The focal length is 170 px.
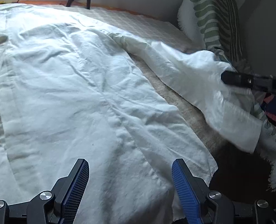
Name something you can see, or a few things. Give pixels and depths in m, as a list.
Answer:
- white shirt [55,88]: 0.191 m
- striped pillow [214,13]: 0.630 m

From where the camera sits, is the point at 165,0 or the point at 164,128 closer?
the point at 164,128

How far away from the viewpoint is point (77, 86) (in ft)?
0.69

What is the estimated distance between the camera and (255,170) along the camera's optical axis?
567mm

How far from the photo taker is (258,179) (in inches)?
21.34

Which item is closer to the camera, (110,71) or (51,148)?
(51,148)

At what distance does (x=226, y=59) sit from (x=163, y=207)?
67.9 centimetres

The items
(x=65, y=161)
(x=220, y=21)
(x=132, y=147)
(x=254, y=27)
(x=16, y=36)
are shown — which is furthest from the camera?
(x=254, y=27)

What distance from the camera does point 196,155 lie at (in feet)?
0.72

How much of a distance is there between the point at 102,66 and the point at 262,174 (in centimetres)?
75.9

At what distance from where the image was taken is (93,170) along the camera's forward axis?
5.79 inches

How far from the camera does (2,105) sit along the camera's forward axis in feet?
0.46

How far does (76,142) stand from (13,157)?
66mm

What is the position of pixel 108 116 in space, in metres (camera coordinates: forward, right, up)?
(0.198, -0.035, -0.006)

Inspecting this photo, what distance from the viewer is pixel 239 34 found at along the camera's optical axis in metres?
0.88

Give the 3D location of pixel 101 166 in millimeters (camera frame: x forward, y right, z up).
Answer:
(153, -34, -52)

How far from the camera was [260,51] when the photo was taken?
3.235 feet

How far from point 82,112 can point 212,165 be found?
192 millimetres
